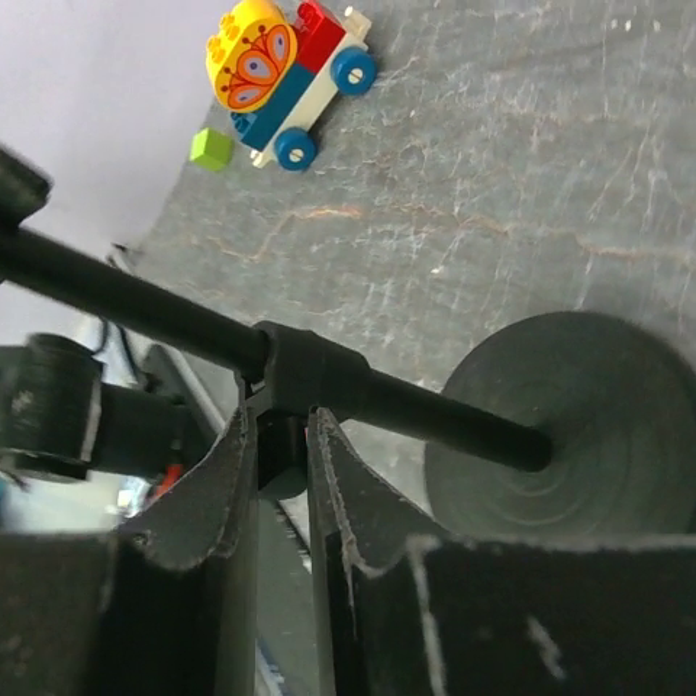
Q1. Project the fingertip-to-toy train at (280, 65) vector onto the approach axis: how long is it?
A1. 30.2 cm

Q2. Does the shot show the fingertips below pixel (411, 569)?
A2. no

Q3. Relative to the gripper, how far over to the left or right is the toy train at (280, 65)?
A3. 0.6 cm to the left

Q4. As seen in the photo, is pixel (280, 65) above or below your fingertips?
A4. above

